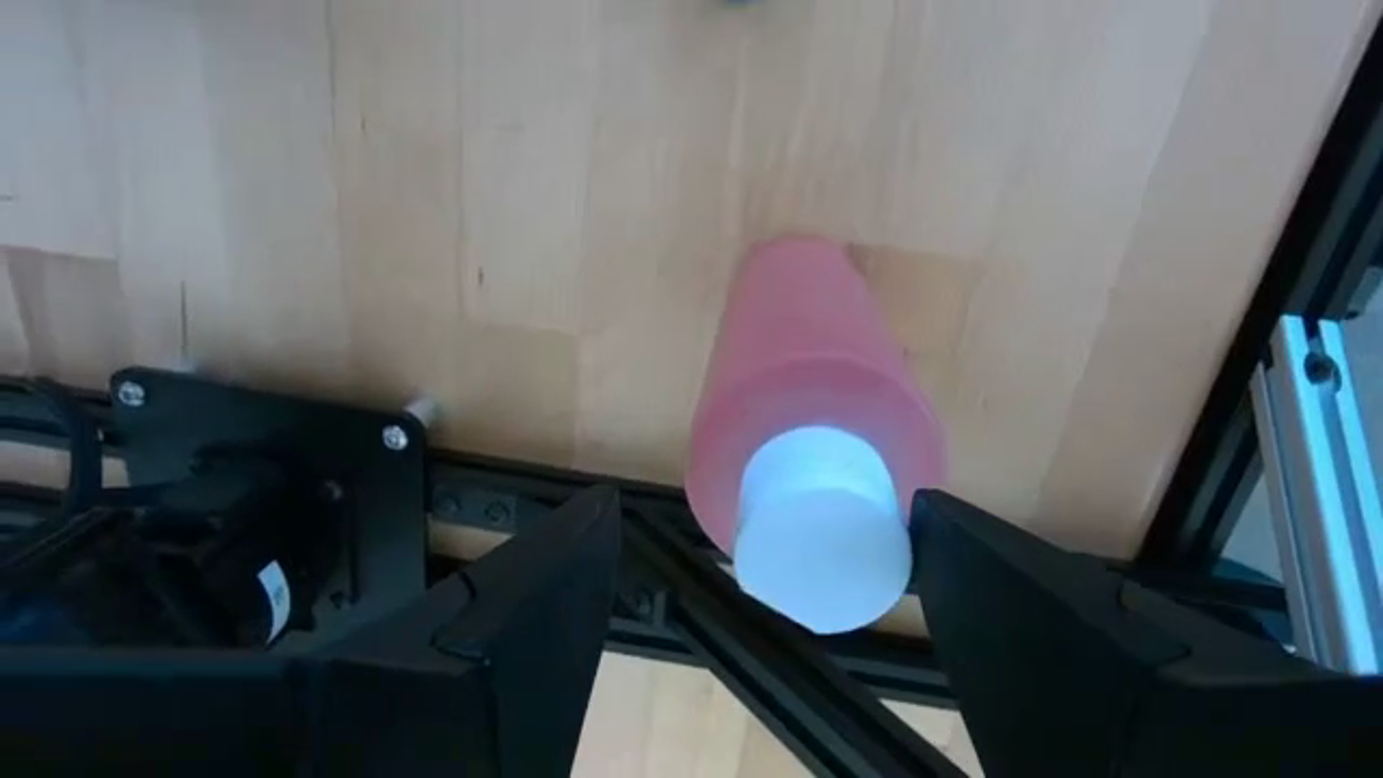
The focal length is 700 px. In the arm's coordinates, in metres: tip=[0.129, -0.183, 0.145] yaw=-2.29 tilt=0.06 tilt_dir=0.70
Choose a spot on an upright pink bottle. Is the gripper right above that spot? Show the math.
Upright pink bottle: at (811, 422)
Where the gripper would land: (762, 517)
Offset right in the picture ≈ 0.009 m
Offset up in the picture ≈ 0.009 m
Picture right, in the arm's axes = (cos(yaw), sin(yaw)) = (cos(-2.29), sin(-2.29)) = (-0.659, -0.752)
Picture up, in the arm's axes = (-sin(yaw), cos(yaw)) = (0.752, -0.659)
Move = offset right × picture right + offset up × picture up = 0.009 × (-0.659, -0.752) + 0.009 × (0.752, -0.659) = (0.001, -0.013) m
New position = tip + move = (0.129, -0.183) + (0.001, -0.013) = (0.130, -0.196) m
Length of the move = √(0.001² + (-0.013)²) = 0.013 m
Lined up (within 0.02 m)? 0.013 < 0.02, so yes
